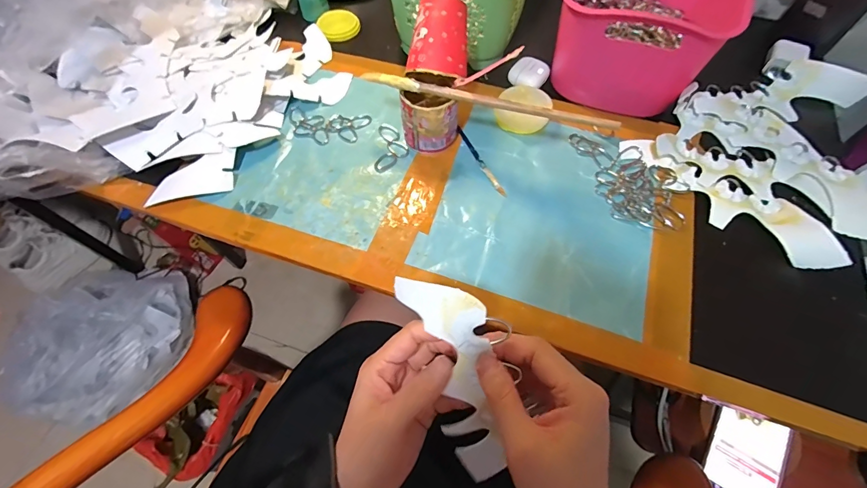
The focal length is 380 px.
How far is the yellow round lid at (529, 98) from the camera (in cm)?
47.7
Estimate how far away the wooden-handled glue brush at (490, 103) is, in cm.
39.5
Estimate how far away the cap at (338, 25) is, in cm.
58.1
